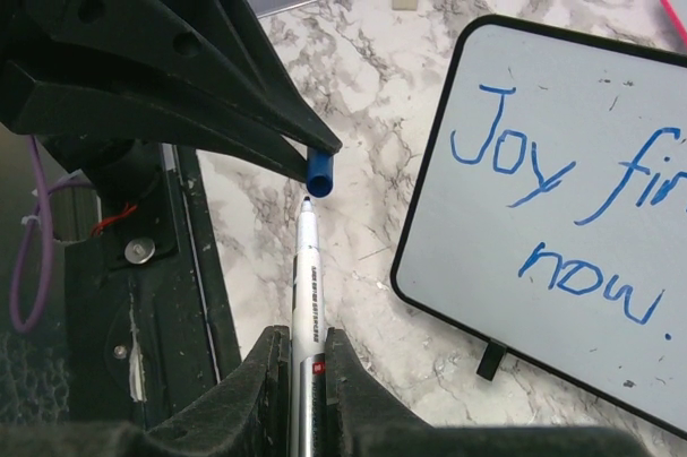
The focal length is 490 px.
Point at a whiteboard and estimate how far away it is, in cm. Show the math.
Pixel: (603, 232)
Edge pixels: (596, 391), (670, 53)
Apparent size = sqrt((670 - 596)**2 + (391 - 53)**2) = 346 px
Physical size ~ 21.3 cm
Distance from the camera = focal length * physical size / apparent size = 490 * 21.3 / 346 = 30.2 cm
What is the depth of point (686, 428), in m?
0.313
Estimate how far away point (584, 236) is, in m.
0.307
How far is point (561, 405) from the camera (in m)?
0.361
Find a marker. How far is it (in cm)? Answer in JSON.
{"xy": [307, 333], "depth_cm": 14.3}
